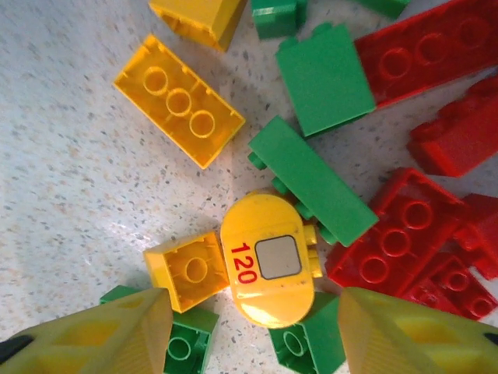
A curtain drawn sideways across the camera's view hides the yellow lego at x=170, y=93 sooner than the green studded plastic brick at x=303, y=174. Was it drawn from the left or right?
Left
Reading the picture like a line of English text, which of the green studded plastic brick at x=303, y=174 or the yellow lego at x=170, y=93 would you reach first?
The yellow lego
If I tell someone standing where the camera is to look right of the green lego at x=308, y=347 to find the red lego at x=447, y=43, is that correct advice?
Yes
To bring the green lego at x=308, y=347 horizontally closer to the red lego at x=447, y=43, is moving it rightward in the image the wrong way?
No
